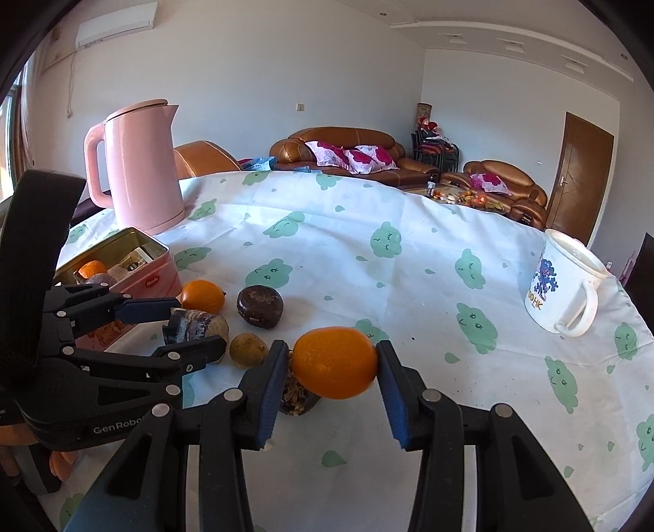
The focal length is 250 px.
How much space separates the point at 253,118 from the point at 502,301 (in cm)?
274.6

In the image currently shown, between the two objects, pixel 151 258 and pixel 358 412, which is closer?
pixel 358 412

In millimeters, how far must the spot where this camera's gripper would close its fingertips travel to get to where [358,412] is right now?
53

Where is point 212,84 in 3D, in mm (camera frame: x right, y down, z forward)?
(-1128, -1894, 1653)

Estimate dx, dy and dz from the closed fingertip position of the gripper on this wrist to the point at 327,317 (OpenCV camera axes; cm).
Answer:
(-0.3, -0.5, 8.7)

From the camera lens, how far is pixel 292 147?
2.245 meters

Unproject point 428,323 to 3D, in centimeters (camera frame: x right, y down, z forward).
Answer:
(8.9, 3.8, 21.3)

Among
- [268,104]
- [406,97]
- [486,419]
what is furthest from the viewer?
[406,97]

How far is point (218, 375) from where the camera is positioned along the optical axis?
0.160m

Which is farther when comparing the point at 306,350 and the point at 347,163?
the point at 347,163

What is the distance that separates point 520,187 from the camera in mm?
2485

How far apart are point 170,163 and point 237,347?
0.358 m

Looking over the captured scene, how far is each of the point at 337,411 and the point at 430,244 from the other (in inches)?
10.07

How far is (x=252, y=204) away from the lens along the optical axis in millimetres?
383

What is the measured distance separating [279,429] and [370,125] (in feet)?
12.618

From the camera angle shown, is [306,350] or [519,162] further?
[519,162]

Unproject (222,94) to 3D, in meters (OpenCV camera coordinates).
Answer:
(-1.048, -1.828, 1.782)

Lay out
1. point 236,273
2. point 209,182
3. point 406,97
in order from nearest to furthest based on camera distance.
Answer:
point 236,273 < point 209,182 < point 406,97

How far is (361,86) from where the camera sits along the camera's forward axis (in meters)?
2.675

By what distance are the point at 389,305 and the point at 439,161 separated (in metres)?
3.871

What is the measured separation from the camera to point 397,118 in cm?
336.3

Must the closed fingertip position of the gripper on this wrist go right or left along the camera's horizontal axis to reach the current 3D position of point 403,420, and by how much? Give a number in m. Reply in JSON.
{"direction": "right", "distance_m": 0.021}

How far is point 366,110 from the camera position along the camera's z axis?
292.9 cm

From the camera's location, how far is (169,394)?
8.5cm

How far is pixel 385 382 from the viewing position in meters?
0.094

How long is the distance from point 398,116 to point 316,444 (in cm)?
441.1

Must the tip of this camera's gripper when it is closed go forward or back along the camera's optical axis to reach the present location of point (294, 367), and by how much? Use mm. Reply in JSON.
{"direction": "back", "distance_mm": 23}
